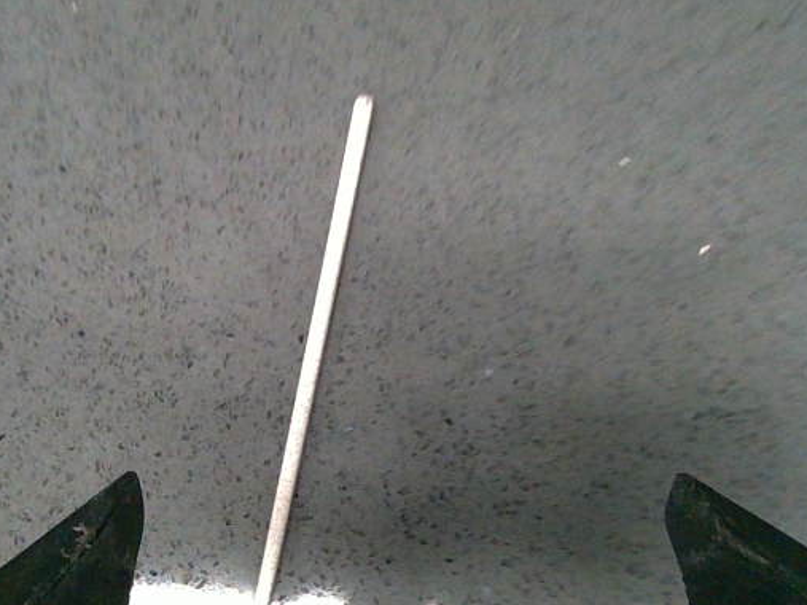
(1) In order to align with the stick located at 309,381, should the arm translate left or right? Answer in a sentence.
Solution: In the photo, the stick located at 309,381 is found to the left of the gripper.
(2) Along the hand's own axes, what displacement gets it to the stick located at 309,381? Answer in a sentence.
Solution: In the end effector's own frame, reaching the stick located at 309,381 takes a move of 2.0 centimeters left, 5.3 centimeters down and 11.4 centimeters forward.
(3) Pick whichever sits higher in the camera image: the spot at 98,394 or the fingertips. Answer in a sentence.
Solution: In the camera image, the spot at 98,394 appears higher than the fingertips.
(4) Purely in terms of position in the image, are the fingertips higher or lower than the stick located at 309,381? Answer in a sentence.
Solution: The fingertips are lower in the image.
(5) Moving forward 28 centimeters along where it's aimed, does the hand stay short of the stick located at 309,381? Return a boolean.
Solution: False
